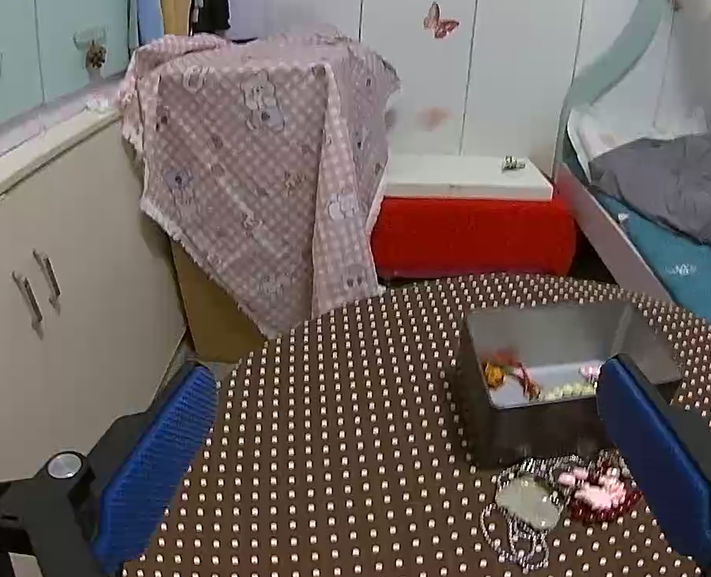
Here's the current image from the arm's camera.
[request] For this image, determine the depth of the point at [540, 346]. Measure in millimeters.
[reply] 367 mm
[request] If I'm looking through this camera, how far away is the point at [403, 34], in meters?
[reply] 1.507 m
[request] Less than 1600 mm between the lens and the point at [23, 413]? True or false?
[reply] true
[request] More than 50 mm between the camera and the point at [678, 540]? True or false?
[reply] true
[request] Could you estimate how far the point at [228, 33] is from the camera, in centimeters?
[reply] 142.8 cm
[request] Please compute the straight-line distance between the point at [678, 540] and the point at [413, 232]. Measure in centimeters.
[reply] 149.9 cm
